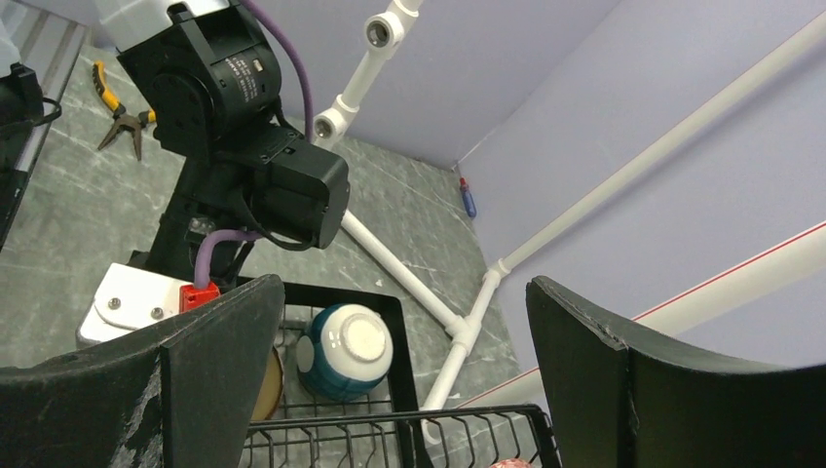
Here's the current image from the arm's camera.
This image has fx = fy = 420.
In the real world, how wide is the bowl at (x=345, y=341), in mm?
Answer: ~115 millimetres.
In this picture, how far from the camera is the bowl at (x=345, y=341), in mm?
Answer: ~472 millimetres.
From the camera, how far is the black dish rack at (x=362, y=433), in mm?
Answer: ~512 millimetres.
